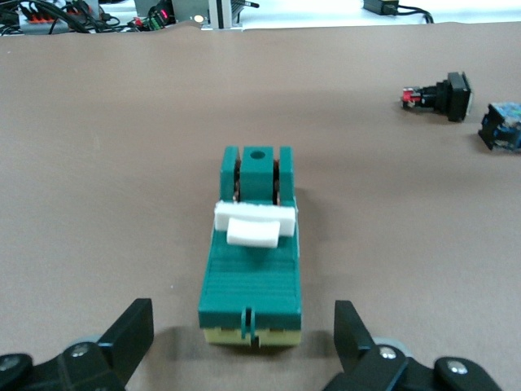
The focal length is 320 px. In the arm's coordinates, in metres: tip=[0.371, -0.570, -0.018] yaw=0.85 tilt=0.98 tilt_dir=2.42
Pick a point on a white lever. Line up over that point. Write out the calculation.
White lever: at (255, 225)
Where the gripper would land: (243, 318)
Gap right in the image ~ 0.008 m
Gap up in the image ~ 0.024 m
Image right, in the arm's axes = (cos(yaw), sin(yaw)) = (cos(0.85), sin(0.85)) = (0.660, 0.751)
Image up, in the arm's axes = (-sin(yaw), cos(yaw)) = (-0.751, 0.660)
Move = gap right * image right + gap up * image up = 0.008 * (0.660, 0.751) + 0.024 * (-0.751, 0.660) = (-0.013, 0.022) m
Goal = tip + move = (0.371, -0.570) + (-0.013, 0.022) = (0.358, -0.548) m
Length of the move = sqrt((-0.013)**2 + 0.022**2) = 0.026 m
Lined up before the move (within 0.02 m)? 0.026 >= 0.02, so no
